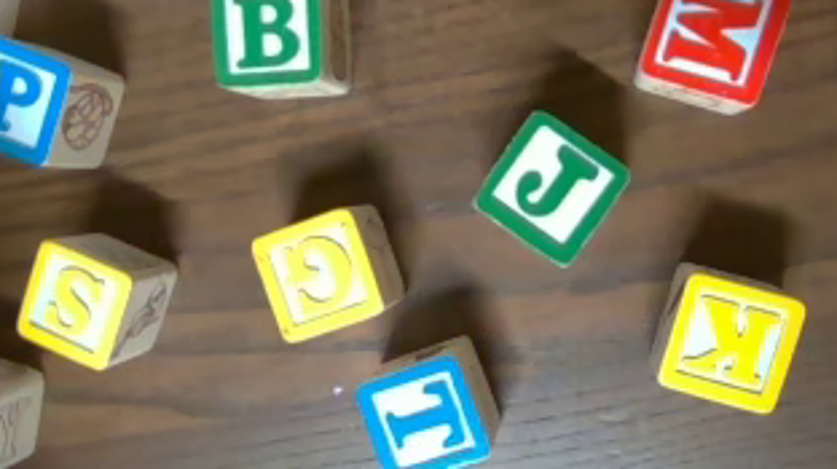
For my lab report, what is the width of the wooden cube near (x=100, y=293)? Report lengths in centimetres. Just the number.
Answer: 4
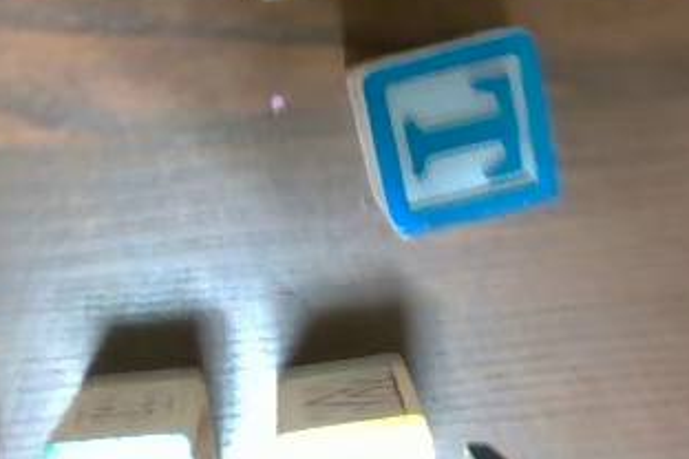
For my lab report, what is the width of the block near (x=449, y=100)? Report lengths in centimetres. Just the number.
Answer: 3
